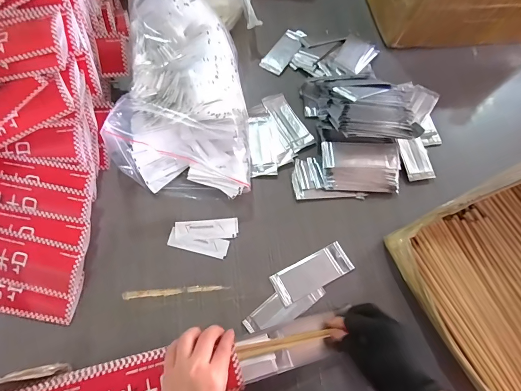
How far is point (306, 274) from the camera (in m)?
0.460
